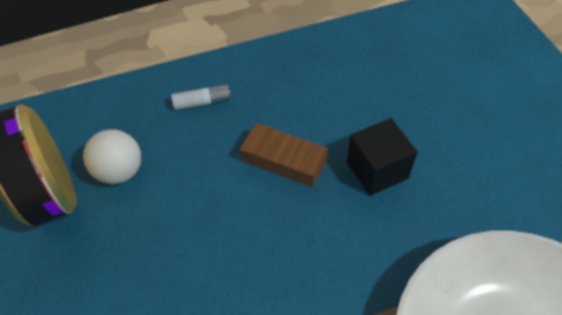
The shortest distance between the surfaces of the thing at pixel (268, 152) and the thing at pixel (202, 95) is 1.8 in.
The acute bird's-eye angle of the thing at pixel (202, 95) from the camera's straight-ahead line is 80°.
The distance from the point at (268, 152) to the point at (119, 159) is 4.5 in.
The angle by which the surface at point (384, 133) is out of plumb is 90°.
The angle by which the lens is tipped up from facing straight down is 36°.
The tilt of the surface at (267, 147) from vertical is 90°.
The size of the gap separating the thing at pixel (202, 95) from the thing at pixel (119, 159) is 2.1 in.
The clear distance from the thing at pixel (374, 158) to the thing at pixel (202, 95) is 4.8 in.
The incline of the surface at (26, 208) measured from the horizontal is 80°.
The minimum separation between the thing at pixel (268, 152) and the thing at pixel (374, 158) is 0.6 in.
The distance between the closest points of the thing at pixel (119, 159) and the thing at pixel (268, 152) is 3.1 in.
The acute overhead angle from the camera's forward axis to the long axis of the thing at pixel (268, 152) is 62°.
